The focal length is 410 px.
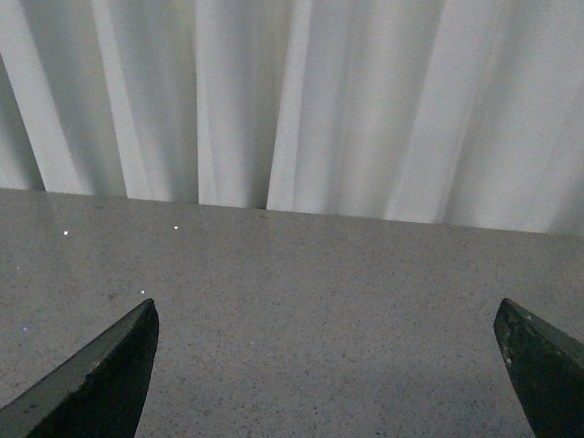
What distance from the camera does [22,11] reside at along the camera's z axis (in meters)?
0.54

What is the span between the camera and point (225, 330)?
0.45 meters

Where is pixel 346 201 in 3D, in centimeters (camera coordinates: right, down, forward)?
(9.2, -3.0, 69.4)

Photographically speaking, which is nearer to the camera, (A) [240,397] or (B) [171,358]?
(A) [240,397]

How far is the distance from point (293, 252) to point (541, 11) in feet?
1.43

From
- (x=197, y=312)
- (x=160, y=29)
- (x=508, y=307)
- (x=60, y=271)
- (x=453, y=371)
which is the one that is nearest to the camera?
(x=508, y=307)

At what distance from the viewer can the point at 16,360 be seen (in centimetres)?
40.3

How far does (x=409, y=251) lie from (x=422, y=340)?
0.589ft

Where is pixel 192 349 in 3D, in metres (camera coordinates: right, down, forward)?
(-0.107, 0.139, 0.426)

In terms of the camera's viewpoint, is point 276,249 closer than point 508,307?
No

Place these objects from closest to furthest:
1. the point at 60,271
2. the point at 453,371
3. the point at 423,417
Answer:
the point at 423,417 → the point at 453,371 → the point at 60,271

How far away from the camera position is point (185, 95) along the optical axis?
63.0cm

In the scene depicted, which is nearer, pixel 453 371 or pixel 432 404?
pixel 432 404

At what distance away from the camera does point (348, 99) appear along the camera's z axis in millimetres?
599

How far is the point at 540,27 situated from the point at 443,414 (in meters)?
0.47

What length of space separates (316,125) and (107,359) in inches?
21.96

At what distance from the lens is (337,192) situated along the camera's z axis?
682mm

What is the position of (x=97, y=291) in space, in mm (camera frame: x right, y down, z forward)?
(-244, 91, 500)

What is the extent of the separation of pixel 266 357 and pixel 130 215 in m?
0.38

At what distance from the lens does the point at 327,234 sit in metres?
0.64

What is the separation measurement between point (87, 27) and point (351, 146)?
1.381 feet

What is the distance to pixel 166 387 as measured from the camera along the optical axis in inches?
15.05

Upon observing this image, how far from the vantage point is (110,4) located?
0.52 m
